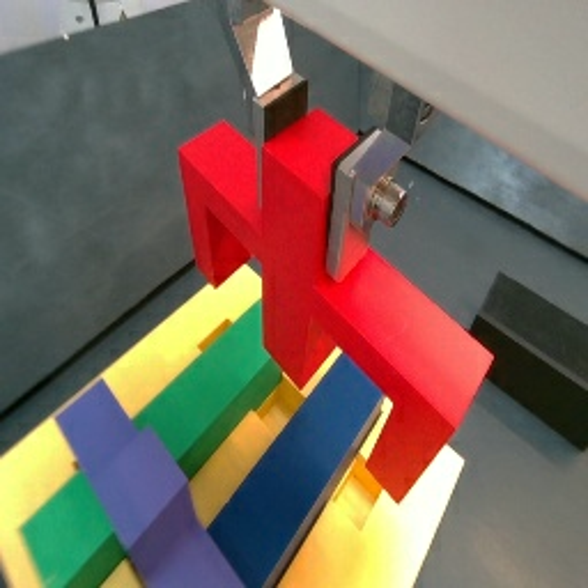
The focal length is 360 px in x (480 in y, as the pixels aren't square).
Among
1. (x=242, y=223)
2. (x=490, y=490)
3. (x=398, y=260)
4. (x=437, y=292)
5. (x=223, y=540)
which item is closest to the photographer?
(x=242, y=223)

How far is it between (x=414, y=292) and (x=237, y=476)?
152 millimetres

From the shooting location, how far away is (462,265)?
0.449 metres

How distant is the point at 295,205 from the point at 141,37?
36.1cm

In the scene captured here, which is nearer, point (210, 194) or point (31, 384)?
point (210, 194)

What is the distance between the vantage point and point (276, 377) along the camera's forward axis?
0.915 ft

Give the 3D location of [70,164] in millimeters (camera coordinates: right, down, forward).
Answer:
(-209, -96, 344)

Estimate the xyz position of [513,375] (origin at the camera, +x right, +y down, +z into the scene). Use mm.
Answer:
(211, 55, 332)

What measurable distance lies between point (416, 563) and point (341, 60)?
22.01 inches

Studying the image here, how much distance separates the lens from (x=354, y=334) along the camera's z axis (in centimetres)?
13.7

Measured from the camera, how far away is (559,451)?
31.6 centimetres

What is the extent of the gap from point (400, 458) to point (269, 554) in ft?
0.275

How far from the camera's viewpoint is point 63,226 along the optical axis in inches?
13.28

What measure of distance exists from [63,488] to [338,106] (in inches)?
21.15

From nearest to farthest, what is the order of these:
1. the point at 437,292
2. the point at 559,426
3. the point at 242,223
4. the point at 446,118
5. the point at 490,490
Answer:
the point at 242,223
the point at 490,490
the point at 559,426
the point at 437,292
the point at 446,118

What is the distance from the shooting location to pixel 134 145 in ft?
1.250

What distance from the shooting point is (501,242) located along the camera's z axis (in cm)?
47.9

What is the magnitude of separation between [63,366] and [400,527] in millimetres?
310

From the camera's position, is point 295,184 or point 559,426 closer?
point 295,184

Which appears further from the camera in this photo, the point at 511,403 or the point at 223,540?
the point at 511,403

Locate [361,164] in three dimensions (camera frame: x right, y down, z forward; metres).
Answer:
(0.023, -0.030, 0.110)

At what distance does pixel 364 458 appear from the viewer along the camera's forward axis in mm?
254

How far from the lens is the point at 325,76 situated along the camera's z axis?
0.567 m
